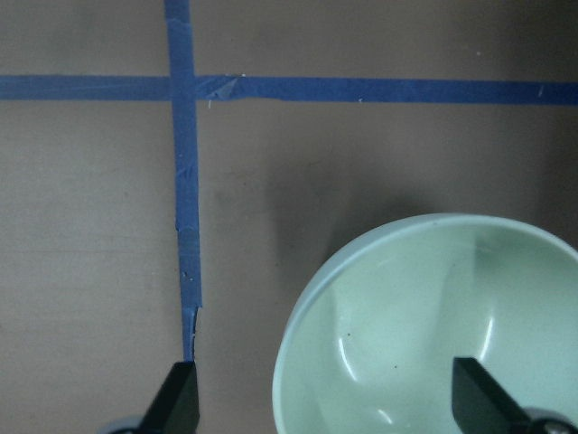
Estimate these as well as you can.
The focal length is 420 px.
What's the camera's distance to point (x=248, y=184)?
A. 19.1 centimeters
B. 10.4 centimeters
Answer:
A
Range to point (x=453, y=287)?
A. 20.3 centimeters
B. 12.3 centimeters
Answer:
A
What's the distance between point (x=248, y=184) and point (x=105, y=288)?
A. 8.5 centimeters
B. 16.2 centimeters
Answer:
A
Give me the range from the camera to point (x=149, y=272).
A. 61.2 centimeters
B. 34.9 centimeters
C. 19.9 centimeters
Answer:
C
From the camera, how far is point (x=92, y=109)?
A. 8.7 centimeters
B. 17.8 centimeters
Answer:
B
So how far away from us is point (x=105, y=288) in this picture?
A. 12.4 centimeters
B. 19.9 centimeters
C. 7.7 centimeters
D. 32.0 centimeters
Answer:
B
